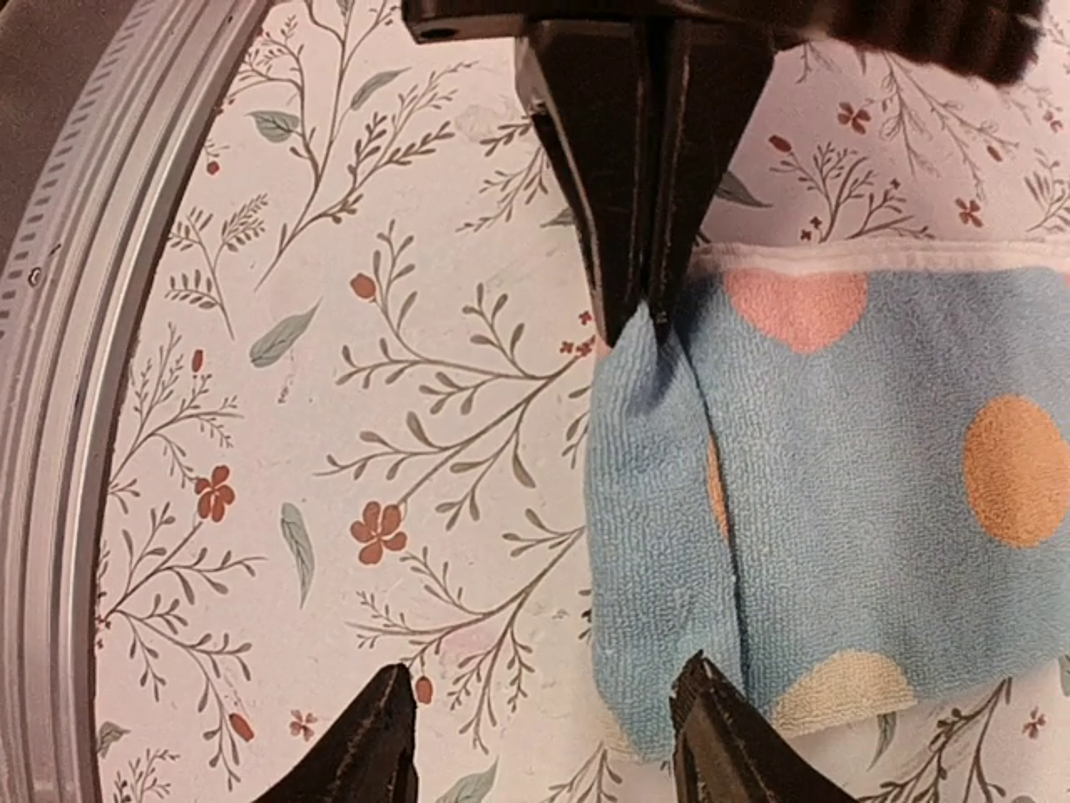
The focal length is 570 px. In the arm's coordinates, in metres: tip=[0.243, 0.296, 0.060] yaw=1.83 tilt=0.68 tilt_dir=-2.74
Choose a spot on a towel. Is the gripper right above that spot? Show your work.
Towel: at (830, 469)
Going straight down, the gripper lands at: (566, 636)
Gap right in the image ≈ 0.071 m
Gap up in the image ≈ 0.041 m
Image right, in the arm's axes = (cos(yaw), sin(yaw)) = (cos(1.83), sin(1.83)) = (-0.256, 0.967)
Image up, in the arm's axes = (-sin(yaw), cos(yaw)) = (-0.967, -0.256)
Move = gap right × image right + gap up × image up = 0.071 × (-0.256, 0.967) + 0.041 × (-0.967, -0.256) = (-0.058, 0.058) m
New position = tip + move = (0.243, 0.296) + (-0.058, 0.058) = (0.185, 0.354) m
Distance to move = √((-0.058)² + 0.058²) = 0.082 m
Lined up (within 0.02 m)? 0.082 ≥ 0.02, so no
